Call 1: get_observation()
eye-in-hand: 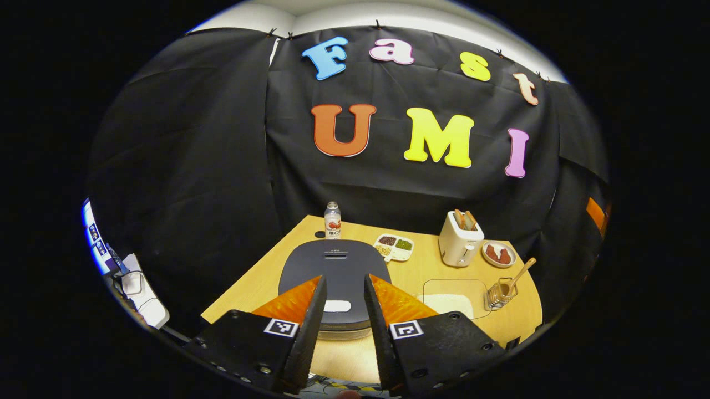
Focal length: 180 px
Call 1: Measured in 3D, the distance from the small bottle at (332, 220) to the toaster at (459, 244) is 45.3 centimeters.
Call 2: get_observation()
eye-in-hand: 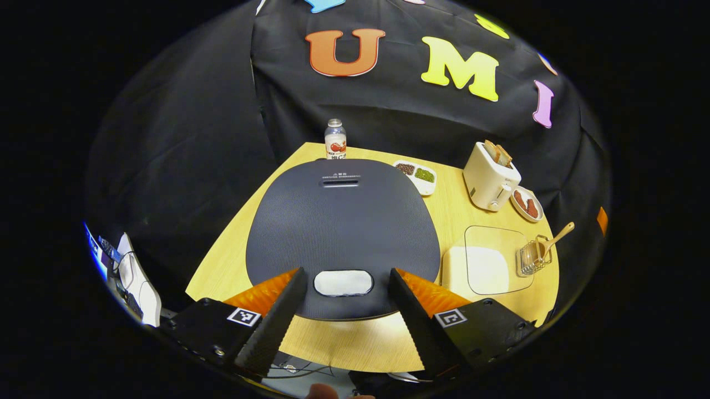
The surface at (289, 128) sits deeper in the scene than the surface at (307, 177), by 52.5 centimeters.
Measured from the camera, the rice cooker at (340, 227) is 17.3 centimeters away.
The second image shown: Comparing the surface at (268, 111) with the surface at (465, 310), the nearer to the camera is the surface at (465, 310).
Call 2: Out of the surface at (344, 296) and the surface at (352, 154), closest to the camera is the surface at (344, 296).
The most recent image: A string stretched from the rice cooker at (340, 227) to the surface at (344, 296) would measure 7.6 centimeters.
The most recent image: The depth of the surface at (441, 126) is 61.0 centimeters.
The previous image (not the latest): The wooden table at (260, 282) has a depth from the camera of 42.8 centimeters.
